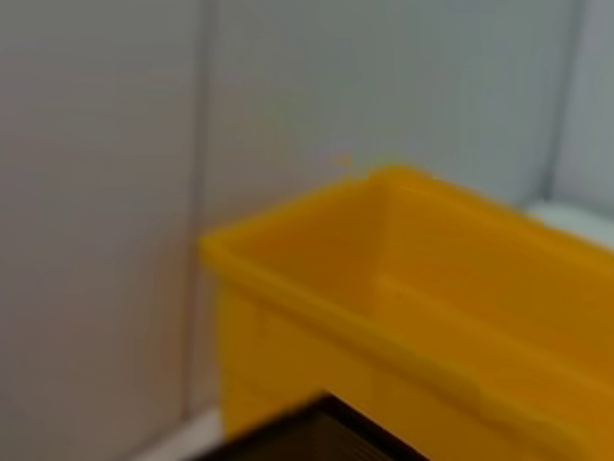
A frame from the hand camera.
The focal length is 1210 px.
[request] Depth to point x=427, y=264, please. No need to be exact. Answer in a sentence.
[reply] In camera coordinates, point x=427, y=264 has a depth of 59 centimeters.
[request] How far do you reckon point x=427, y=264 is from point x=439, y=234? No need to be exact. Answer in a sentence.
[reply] The estimated distance from point x=439, y=234 to point x=427, y=264 is 2 centimeters.
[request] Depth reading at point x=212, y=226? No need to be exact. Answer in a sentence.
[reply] Seen from the camera, point x=212, y=226 lies at a depth of 56 centimeters.
